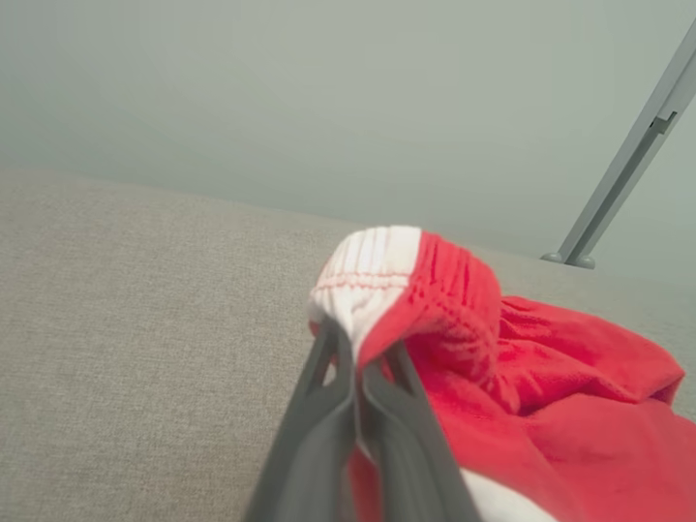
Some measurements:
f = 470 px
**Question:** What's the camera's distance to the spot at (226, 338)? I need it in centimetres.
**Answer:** 24.4 centimetres or so.

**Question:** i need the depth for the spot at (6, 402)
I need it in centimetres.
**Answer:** Roughly 18.6 centimetres from the viewpoint.

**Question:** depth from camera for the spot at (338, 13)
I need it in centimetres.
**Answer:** About 56.0 centimetres from the camera.

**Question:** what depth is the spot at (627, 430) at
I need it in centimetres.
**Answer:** 16.6 centimetres from the camera.

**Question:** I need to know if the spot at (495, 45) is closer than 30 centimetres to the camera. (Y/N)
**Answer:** N.

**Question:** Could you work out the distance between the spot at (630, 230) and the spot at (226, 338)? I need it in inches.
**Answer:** ~30.2 inches

